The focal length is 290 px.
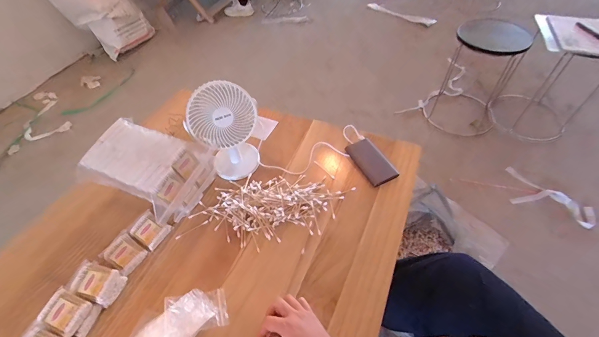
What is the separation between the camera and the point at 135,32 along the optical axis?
2.105m

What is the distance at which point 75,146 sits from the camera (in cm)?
158.7

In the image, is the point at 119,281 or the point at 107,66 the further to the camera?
the point at 107,66

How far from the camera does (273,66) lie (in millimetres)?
2012

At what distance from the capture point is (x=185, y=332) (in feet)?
1.590

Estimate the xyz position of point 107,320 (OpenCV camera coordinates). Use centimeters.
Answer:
(-34.6, 27.3, 53.2)

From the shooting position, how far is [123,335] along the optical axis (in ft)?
1.696

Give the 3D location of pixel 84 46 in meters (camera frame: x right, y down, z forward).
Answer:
(-1.467, -0.832, 2.015)

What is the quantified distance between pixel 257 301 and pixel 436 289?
337 mm

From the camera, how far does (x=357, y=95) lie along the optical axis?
65.77 inches

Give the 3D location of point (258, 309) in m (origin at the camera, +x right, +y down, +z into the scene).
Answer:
(-0.077, 0.266, 0.558)

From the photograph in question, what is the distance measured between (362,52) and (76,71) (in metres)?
1.930

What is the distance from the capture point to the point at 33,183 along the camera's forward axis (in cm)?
141.2

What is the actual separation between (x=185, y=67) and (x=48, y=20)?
838 mm

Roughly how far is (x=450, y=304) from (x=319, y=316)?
238mm

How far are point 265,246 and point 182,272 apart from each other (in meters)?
0.170

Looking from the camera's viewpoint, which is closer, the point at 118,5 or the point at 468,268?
the point at 468,268

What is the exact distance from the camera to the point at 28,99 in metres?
1.797

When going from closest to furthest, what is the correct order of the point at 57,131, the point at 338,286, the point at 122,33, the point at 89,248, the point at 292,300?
the point at 292,300
the point at 338,286
the point at 89,248
the point at 57,131
the point at 122,33

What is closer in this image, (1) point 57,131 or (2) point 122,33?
(1) point 57,131

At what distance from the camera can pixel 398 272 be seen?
1.954 ft

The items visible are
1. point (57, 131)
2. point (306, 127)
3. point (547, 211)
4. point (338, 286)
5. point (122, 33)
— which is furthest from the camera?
point (122, 33)

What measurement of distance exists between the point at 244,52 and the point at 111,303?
1815 millimetres
